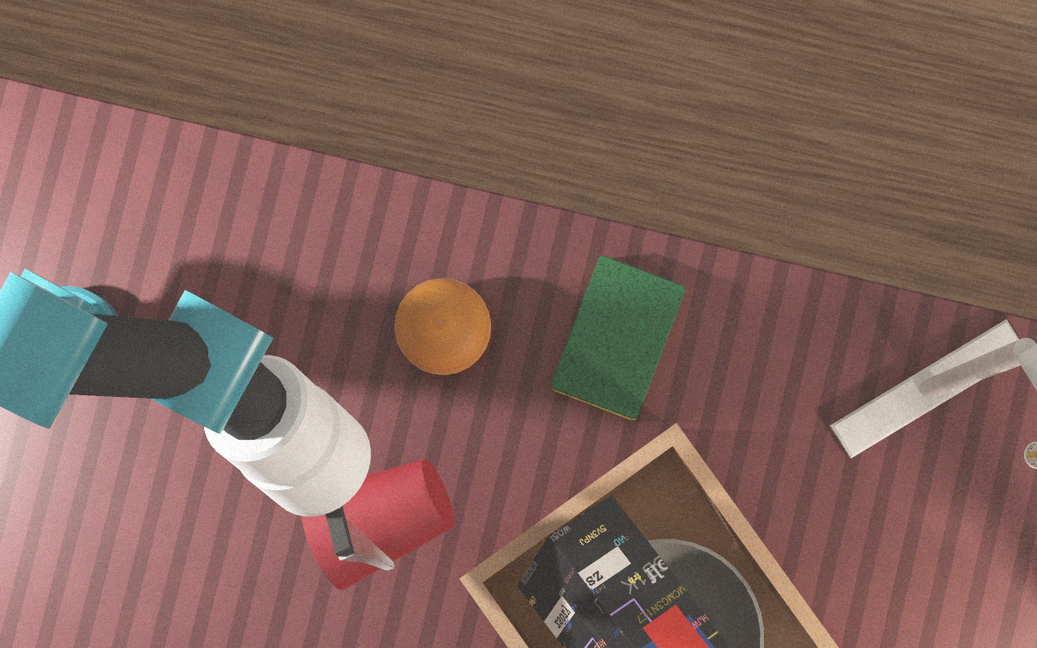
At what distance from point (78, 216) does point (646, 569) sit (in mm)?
544

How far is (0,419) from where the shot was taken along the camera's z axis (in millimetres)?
1848

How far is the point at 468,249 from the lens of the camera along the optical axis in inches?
72.88

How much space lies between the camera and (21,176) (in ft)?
6.117

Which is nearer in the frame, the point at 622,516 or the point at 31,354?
the point at 31,354

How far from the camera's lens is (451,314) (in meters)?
1.779

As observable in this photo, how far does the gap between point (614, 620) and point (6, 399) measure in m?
0.537

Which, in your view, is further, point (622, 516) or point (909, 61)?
point (909, 61)

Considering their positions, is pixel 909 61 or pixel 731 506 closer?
pixel 731 506

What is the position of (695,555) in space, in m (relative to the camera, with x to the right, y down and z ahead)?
(0.135, 0.176, 1.789)

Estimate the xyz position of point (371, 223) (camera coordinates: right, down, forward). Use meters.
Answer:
(-0.116, -0.079, 1.855)

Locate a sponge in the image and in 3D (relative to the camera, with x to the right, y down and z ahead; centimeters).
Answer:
(617,338), at (7.7, 1.1, 181.5)

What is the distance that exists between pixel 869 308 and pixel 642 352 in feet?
0.605

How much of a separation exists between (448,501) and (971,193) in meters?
1.087

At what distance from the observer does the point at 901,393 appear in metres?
1.822

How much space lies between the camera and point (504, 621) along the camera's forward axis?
1.750 m

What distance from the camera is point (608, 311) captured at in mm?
1817

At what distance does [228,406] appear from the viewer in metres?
1.410
